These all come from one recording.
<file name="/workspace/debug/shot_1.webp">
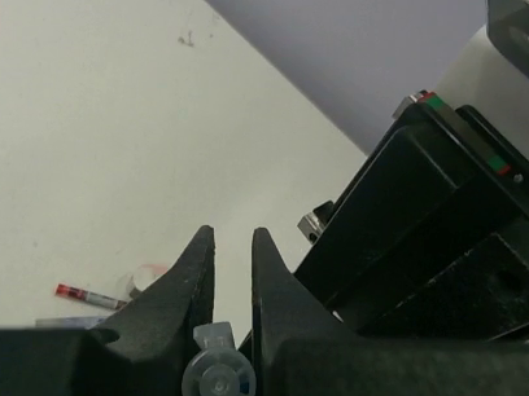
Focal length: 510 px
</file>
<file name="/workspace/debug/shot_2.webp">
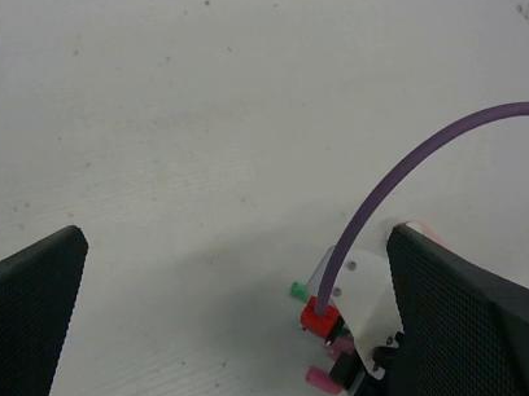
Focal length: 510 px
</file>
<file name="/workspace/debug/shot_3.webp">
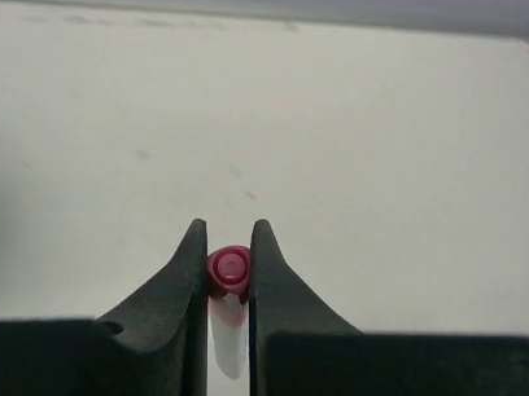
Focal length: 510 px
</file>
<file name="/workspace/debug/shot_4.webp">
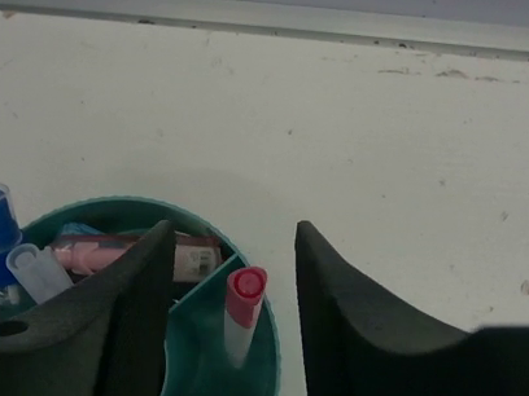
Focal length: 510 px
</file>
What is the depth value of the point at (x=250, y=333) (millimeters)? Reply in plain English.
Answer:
I'd estimate 224 mm.
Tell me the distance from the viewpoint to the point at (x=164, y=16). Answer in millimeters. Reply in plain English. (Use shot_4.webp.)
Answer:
Roughly 379 mm.
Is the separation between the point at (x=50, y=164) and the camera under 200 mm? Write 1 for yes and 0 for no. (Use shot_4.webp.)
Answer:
0
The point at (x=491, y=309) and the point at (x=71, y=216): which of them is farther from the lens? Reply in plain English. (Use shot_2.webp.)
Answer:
My answer is the point at (x=71, y=216).
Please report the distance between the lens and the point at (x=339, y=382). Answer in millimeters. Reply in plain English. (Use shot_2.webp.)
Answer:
Looks like 344 mm.
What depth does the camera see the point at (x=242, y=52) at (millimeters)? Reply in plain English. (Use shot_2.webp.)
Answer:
460 mm, roughly.
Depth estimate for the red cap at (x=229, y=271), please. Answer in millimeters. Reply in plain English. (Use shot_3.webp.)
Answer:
Its depth is about 127 mm.
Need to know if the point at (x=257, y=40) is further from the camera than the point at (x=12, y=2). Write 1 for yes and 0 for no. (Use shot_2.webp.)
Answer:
1
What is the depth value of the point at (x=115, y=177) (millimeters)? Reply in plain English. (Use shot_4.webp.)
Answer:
About 339 mm.
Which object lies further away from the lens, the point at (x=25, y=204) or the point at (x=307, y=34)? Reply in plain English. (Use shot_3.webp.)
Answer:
The point at (x=307, y=34), I'd say.
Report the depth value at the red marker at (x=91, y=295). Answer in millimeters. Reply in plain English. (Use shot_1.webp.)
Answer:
It's roughly 491 mm from the lens.
